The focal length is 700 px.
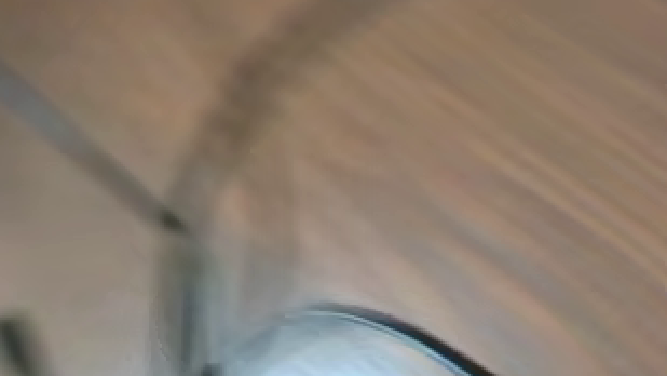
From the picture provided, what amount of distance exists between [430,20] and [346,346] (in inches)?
4.90

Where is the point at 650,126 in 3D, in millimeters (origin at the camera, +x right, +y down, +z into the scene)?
(103, -20, 223)

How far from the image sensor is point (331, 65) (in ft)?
0.919

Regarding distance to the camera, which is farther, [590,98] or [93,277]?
[93,277]

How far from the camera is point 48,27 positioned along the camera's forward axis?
1.155 ft

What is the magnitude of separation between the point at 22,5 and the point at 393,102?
208 mm

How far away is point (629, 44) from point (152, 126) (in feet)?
0.638

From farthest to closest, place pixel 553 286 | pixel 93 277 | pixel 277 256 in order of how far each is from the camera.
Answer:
pixel 93 277 → pixel 277 256 → pixel 553 286

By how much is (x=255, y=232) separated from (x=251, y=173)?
24 mm

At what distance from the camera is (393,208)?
0.256 meters

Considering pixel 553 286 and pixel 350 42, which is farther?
pixel 350 42

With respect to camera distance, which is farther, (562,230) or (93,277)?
(93,277)

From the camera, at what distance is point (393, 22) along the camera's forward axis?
272 millimetres

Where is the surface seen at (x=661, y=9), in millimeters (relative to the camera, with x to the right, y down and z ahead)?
(108, -58, 230)

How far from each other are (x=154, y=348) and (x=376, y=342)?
0.098 meters

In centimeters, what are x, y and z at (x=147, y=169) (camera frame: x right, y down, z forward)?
(-7.9, -0.7, 30.9)

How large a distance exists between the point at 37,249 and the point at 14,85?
0.084 metres

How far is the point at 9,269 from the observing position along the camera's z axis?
1.091 ft

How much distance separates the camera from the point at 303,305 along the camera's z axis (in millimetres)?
263

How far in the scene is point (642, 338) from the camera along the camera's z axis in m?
0.210

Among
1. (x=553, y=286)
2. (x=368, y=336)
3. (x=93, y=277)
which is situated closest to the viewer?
(x=553, y=286)

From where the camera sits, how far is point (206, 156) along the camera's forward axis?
0.297 meters

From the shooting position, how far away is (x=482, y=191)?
0.243 m
